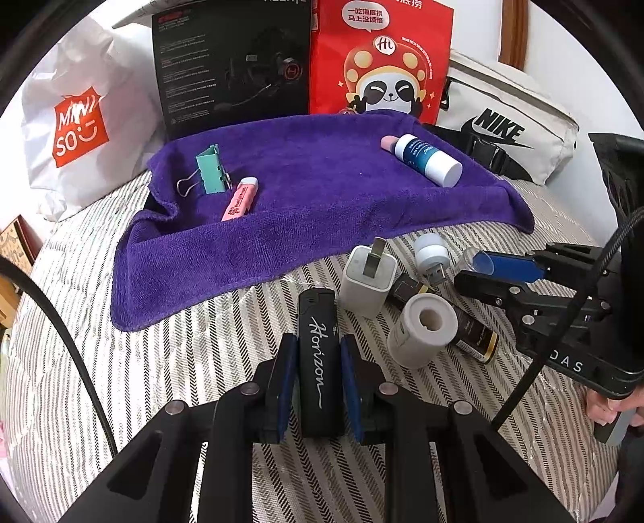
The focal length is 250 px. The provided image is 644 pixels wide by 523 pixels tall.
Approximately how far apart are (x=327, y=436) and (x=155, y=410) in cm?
9.1

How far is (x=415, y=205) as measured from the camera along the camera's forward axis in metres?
0.162

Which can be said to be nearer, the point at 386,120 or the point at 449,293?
the point at 449,293

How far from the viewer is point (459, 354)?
12.3 cm

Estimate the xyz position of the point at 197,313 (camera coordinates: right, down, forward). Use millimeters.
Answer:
(-73, 21, 136)

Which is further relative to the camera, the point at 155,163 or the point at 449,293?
the point at 155,163

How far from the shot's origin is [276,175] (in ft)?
0.738

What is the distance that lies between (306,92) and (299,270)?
0.284m

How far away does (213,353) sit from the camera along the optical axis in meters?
0.122

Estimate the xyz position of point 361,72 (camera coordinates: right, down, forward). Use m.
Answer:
(0.060, -0.291, 0.253)

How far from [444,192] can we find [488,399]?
14.7 centimetres

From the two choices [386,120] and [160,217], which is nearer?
[160,217]

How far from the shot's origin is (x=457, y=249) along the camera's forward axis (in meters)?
0.177

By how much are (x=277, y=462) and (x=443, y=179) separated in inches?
10.38

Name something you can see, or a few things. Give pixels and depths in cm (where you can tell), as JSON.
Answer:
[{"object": "white Miniso bag", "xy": [81, 133]}, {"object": "black headset box", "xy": [232, 64]}, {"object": "pink eraser", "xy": [389, 142], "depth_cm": 26.4}, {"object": "teal binder clip", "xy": [210, 169], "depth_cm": 18.8}, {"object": "grey tape roll", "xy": [423, 324], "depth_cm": 11.3}, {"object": "purple towel", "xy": [306, 217], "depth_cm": 14.0}]

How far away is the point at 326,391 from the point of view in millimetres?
105

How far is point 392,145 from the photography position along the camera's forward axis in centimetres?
26.1

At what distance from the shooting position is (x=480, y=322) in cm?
12.5
